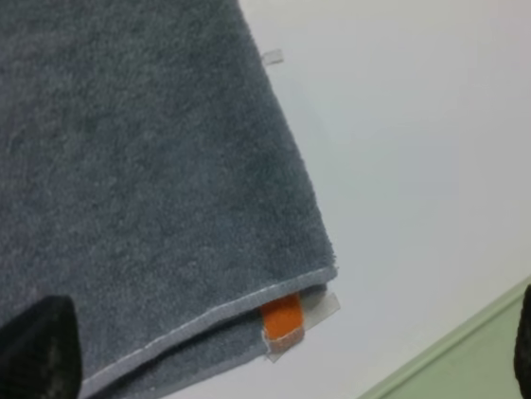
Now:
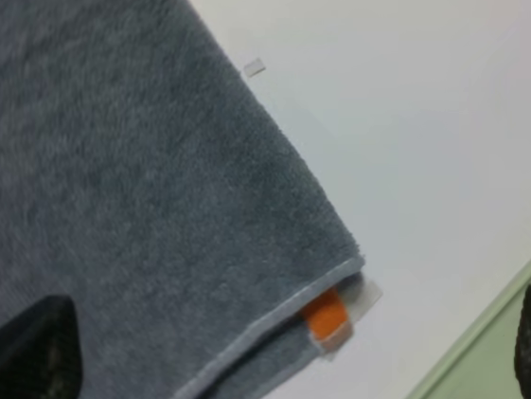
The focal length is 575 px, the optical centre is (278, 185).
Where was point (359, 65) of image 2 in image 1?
[373, 84]
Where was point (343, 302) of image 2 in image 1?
[301, 308]
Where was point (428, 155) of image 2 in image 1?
[415, 187]
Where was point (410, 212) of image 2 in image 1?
[385, 237]
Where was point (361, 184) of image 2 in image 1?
[346, 198]
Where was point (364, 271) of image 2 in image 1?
[330, 283]
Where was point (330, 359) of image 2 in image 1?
[274, 360]
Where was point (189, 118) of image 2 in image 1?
[201, 90]
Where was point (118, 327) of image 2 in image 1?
[77, 280]
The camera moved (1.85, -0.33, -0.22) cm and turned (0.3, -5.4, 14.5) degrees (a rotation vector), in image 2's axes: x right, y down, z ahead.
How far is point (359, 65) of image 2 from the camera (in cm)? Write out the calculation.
Same point in image 1: (373, 84)
Lens distortion: small
Corrected for the turn = (373, 84) rotated by (-0.3, 5.4, -14.5) degrees = (400, 57)
Shift in x = 400 - 359 = 41 px
Pixels from centre = 400 - 278 = 122 px
Depth = (focal length * move right - pixels from centre * move ahead) / shift = (575 * 1.85 - 122 * (-0.22)) / 41 = (1063.75 - (-26.84)) / 41 = 1090.59 / 41 = 26.6 cm
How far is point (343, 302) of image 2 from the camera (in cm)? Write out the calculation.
Same point in image 1: (301, 308)
Lens distortion: small
Corrected for the turn = (301, 308) rotated by (-0.3, 5.4, -14.5) degrees = (386, 296)
Shift in x = 386 - 343 = 43 px
Pixels from centre = 386 - 278 = 108 px
Depth = (focal length * move right - pixels from centre * move ahead) / shift = (575 * 1.85 - 108 * (-0.22)) / 43 = (1063.75 - (-23.76)) / 43 = 1087.51 / 43 = 25.3 cm
